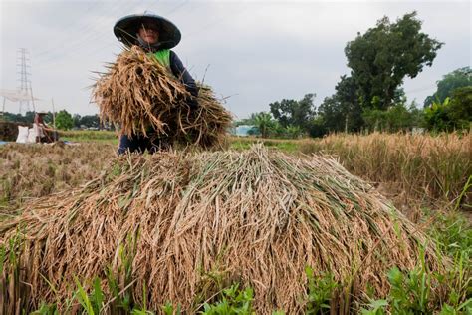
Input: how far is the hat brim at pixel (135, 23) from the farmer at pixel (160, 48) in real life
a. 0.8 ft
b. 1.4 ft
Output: a
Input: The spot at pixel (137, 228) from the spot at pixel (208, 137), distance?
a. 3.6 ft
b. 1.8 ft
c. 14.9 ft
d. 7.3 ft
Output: a
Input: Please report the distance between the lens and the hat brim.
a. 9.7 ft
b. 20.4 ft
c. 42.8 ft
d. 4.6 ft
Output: a
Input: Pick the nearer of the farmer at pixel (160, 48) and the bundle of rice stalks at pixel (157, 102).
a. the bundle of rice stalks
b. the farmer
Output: a
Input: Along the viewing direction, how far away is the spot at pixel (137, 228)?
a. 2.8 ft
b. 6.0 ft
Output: b
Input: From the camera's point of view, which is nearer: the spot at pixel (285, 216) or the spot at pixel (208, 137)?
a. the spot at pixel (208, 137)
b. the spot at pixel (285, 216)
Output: b
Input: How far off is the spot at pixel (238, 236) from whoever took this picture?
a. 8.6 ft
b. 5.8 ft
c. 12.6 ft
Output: b
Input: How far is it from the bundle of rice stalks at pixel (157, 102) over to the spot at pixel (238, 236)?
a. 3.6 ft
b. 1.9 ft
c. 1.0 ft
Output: a
